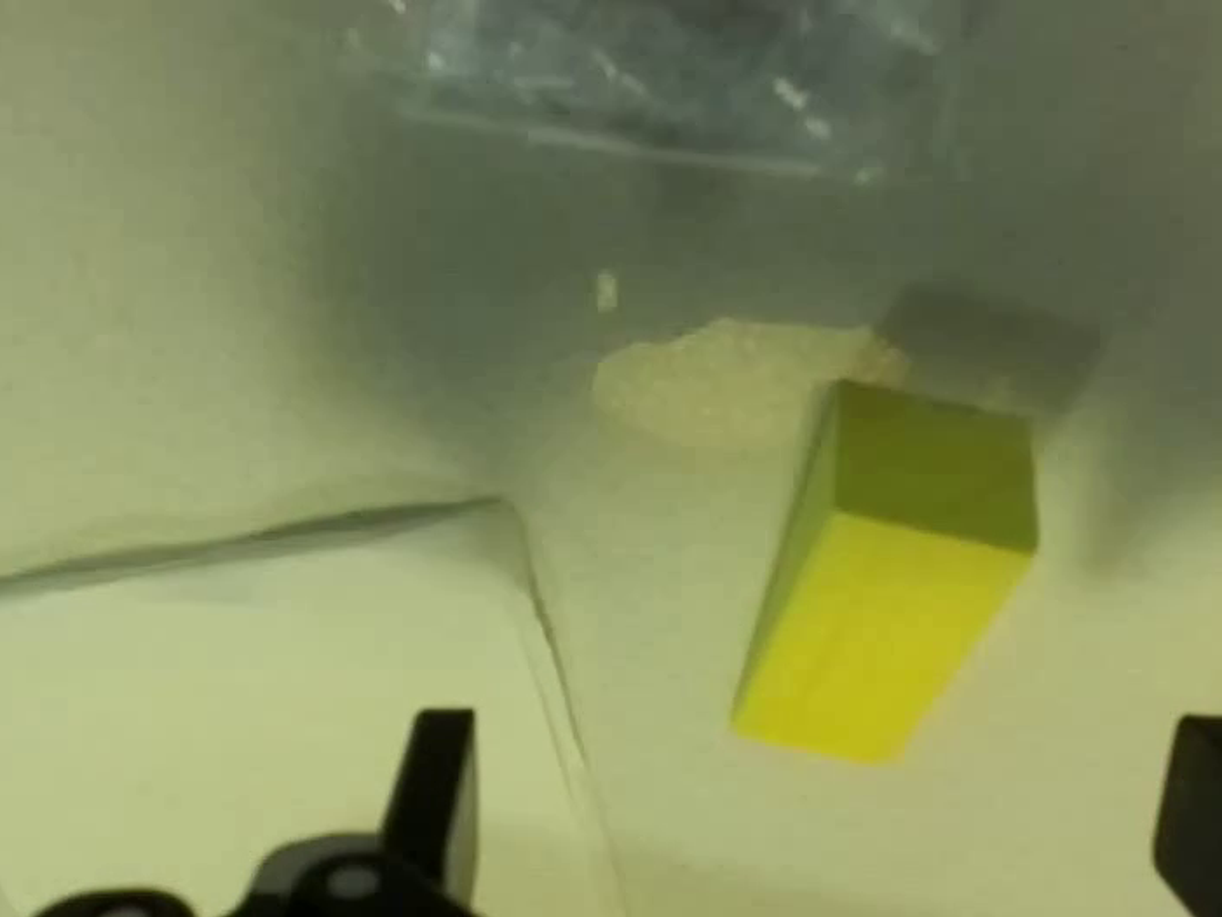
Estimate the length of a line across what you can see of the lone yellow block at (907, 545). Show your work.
Real span ≈ 5.9 cm
Endpoints: (843, 758), (952, 401)
Apparent span = √((952 − 843)² + (758 − 401)²) = 373 px
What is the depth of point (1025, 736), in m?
0.220
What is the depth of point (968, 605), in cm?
18.2
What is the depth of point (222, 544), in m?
0.212
